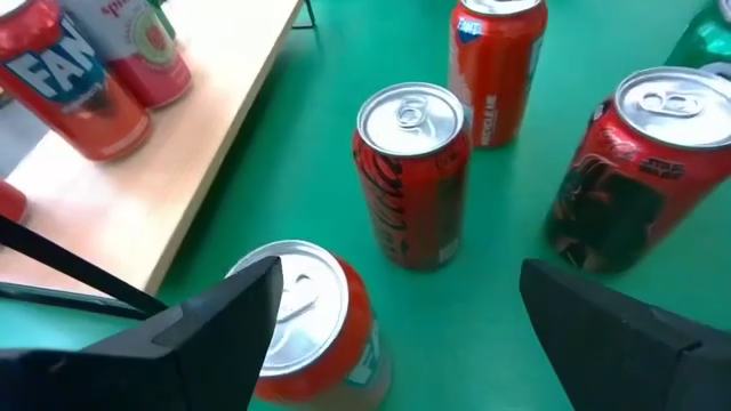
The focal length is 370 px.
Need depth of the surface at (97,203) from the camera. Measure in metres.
0.294 m.
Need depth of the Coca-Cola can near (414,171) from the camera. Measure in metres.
0.179 m.
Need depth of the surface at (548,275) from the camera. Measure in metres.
0.092 m.
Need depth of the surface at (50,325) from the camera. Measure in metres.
0.291 m.
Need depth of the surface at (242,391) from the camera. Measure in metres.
0.082 m.
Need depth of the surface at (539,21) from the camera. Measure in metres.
0.238 m.
